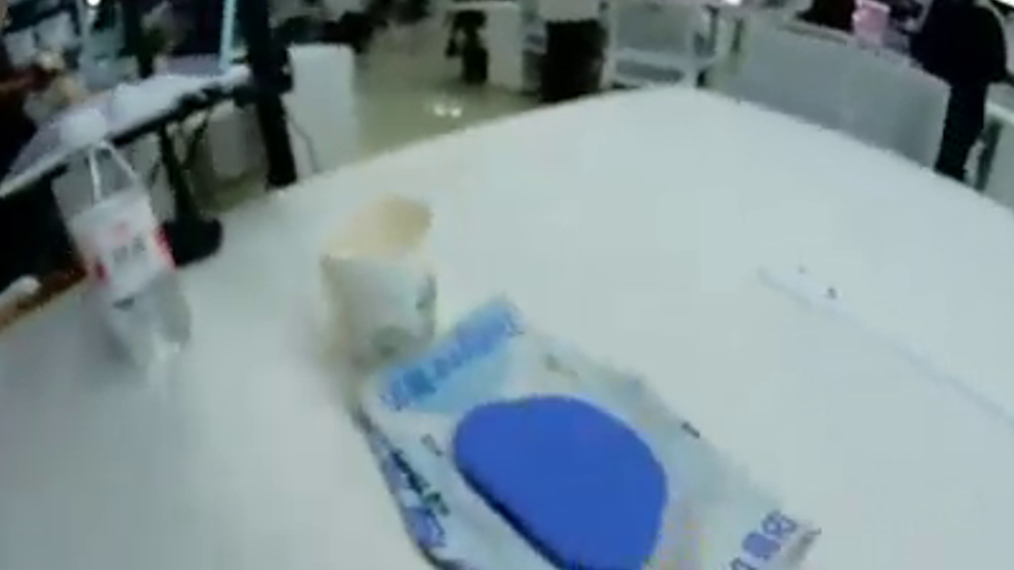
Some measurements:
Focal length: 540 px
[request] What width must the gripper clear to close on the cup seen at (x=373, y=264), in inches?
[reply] 2.2 in
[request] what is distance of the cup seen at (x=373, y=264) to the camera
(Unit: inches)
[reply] 9.7 in
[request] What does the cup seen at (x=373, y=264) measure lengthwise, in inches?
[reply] 3.5 in
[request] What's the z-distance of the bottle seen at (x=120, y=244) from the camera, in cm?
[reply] 26.3 cm
